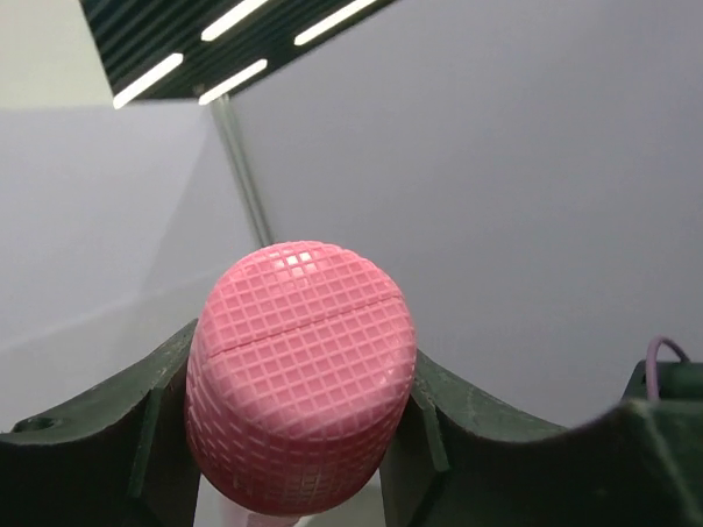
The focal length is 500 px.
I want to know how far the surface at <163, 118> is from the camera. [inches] 39.2
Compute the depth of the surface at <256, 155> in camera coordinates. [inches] 43.2
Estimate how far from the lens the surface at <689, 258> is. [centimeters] 75.6
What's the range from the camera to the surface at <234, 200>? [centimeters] 110.6
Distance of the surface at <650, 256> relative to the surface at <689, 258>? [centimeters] 4.6
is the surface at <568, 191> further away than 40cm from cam Yes
